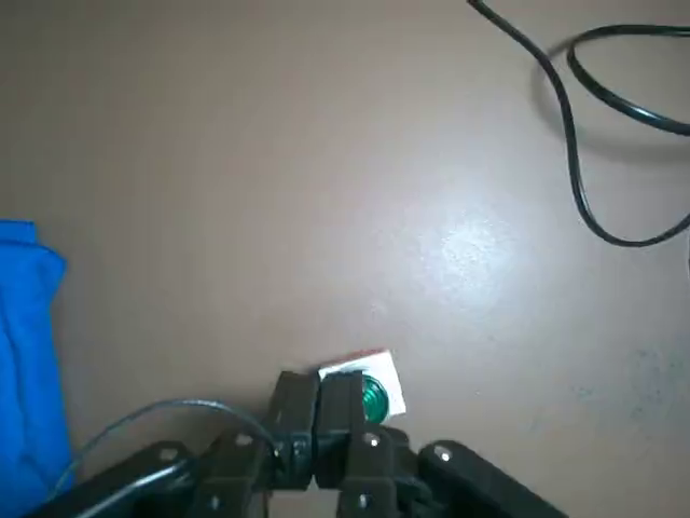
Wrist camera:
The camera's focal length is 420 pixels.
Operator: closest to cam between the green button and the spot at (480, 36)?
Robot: the green button
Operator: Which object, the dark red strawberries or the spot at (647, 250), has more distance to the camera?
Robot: can't see any dark red strawberries
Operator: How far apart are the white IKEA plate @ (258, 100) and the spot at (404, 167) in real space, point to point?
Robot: not in view
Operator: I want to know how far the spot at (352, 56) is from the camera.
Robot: about 25.9 cm
